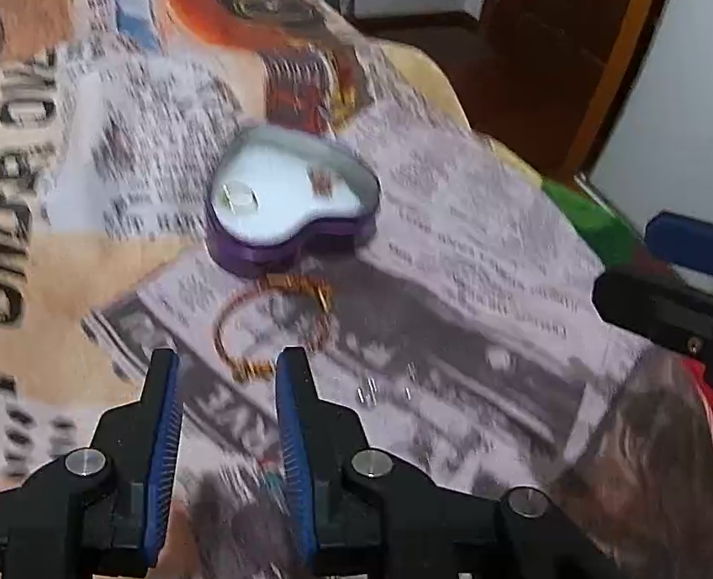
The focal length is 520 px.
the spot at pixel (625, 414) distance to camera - 0.24m.
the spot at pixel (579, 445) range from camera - 0.22m.
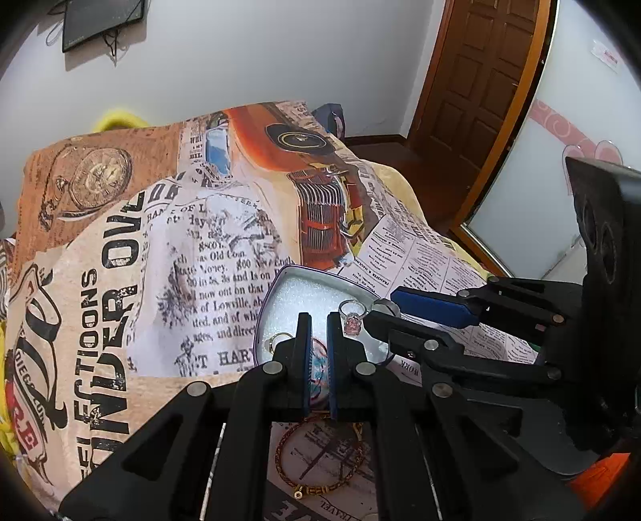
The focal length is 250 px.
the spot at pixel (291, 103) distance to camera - 0.57m.
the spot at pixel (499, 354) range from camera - 0.18m.
